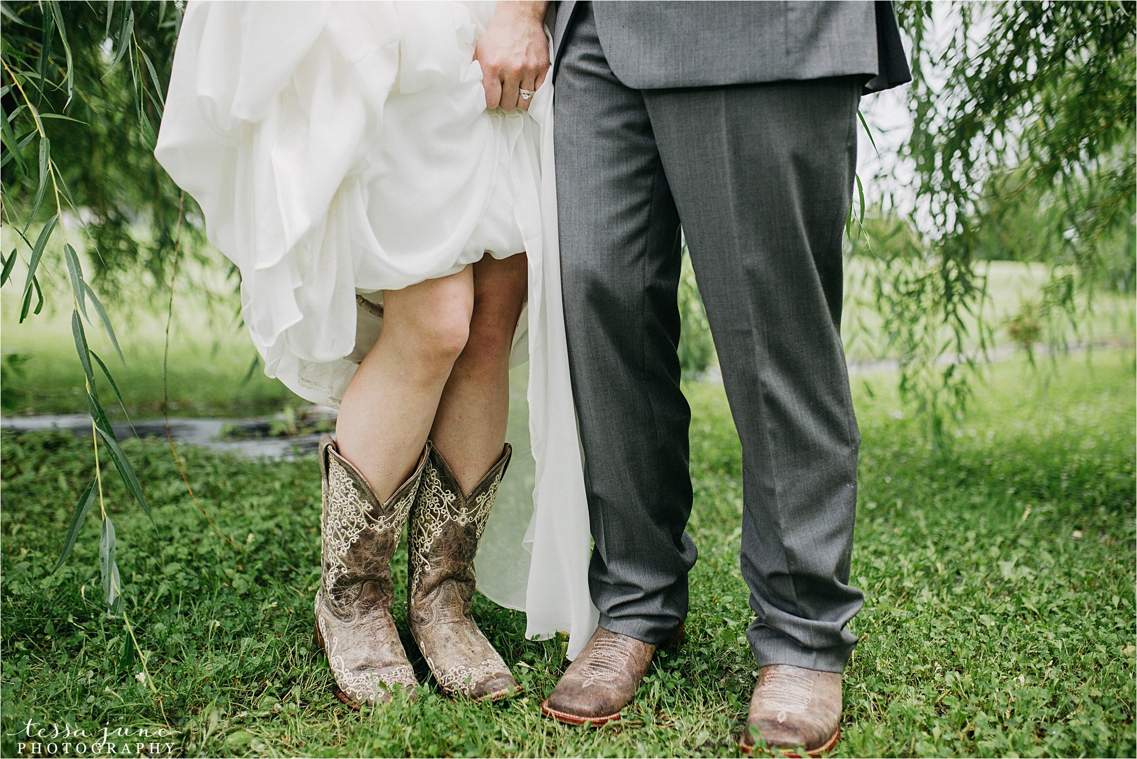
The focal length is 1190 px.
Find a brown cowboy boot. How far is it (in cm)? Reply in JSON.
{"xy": [359, 581], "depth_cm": 151.2}
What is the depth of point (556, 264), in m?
1.460
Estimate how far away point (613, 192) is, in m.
1.427
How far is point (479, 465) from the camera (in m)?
1.542
